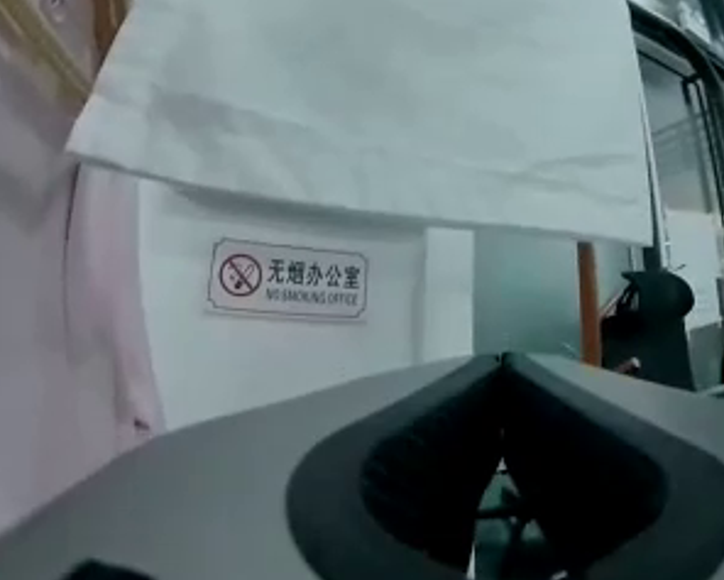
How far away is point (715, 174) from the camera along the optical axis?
1.323 meters

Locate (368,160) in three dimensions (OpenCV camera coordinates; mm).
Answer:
(1, -72, 206)

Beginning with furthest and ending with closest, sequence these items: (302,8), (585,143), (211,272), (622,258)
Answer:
(622,258)
(211,272)
(585,143)
(302,8)

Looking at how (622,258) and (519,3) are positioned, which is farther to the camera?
(622,258)

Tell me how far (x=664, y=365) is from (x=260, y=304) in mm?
1156

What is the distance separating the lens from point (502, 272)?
1.094 m

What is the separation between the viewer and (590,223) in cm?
23.0

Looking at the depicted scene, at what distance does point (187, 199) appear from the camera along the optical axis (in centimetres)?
59.2

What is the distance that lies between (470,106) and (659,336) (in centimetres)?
117.3

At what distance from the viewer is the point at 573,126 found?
22.5 centimetres

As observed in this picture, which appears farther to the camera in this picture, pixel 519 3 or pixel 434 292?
pixel 434 292

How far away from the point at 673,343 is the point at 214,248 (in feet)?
4.345

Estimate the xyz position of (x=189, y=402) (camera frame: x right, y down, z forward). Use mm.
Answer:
(-270, 180, 615)

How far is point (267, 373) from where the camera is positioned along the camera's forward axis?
2.084ft

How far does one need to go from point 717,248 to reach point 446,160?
203.8cm

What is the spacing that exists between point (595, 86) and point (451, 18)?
13.9cm

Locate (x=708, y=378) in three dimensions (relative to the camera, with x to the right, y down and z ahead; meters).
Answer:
(1.512, 0.543, 1.283)

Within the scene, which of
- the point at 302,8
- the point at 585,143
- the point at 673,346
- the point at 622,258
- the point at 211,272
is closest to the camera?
the point at 302,8

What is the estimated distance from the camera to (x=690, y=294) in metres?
0.923

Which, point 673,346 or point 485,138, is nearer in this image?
point 485,138

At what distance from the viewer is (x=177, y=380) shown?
2.009 ft

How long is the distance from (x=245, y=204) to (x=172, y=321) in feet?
0.701

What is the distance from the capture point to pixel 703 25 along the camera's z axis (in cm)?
119.0
